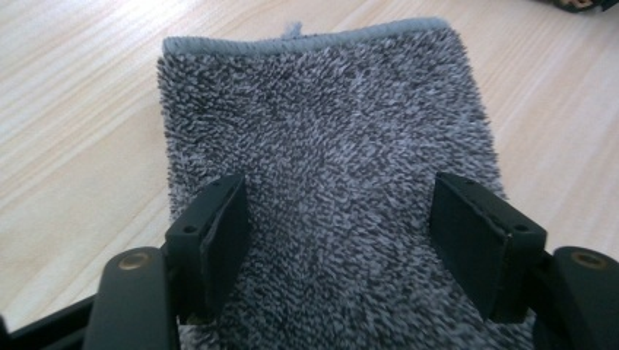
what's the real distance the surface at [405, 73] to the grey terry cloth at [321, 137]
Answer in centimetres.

Around 4.7 cm, point to point.

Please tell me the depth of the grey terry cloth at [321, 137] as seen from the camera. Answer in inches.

Its depth is about 4.5 in.

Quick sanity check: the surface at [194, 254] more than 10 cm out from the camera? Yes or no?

No.

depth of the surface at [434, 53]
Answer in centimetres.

Depth: 13.2 cm.

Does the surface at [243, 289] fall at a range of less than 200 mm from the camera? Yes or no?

Yes.

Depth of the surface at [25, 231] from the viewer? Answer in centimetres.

Approximately 11.6 cm.

